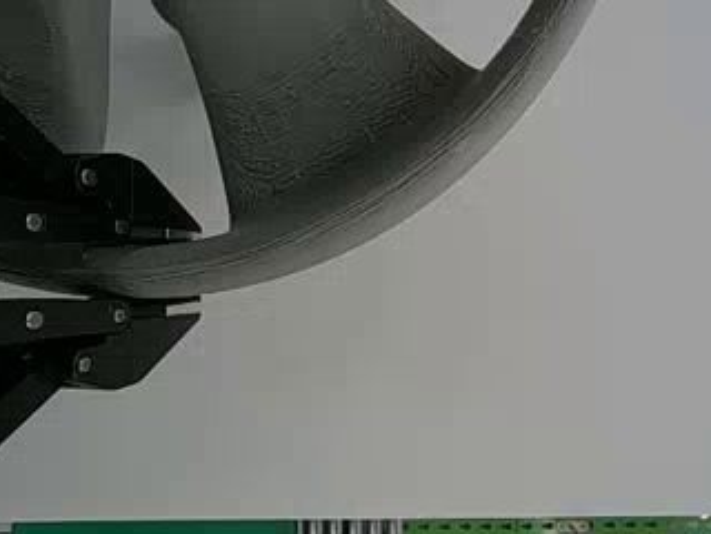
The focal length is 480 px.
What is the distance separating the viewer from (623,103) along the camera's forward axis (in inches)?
10.96

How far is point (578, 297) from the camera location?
279 mm

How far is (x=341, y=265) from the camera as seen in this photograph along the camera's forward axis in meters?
0.296

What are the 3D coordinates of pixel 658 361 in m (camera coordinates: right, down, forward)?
(0.182, 0.057, 0.273)

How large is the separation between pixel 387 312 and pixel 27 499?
25.7cm

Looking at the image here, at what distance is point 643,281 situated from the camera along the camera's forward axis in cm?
27.5

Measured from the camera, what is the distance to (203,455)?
0.997 feet

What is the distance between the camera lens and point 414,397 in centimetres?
28.9

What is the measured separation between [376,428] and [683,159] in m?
0.248

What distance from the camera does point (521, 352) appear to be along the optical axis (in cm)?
28.2

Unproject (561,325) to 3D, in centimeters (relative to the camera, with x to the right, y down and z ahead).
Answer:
(12.4, 3.6, 28.0)

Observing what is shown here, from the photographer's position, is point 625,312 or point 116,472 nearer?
point 625,312

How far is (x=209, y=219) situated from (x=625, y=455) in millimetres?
291

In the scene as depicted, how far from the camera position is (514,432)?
282mm

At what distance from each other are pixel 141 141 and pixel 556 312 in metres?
0.279

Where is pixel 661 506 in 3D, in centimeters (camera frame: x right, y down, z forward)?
(18.3, 14.4, 27.0)

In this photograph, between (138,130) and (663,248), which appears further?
(138,130)

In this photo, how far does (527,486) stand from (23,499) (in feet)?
1.036

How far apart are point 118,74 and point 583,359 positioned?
0.339 meters

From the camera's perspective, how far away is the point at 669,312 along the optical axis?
273mm

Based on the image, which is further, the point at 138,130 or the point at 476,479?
the point at 138,130
